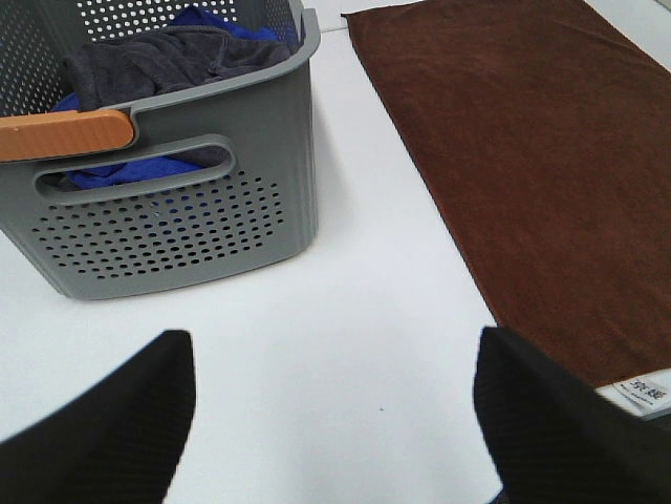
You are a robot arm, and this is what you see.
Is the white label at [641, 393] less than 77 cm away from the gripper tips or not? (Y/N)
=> Y
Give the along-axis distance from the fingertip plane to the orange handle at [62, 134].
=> 184 mm
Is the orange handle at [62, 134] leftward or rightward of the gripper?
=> Left
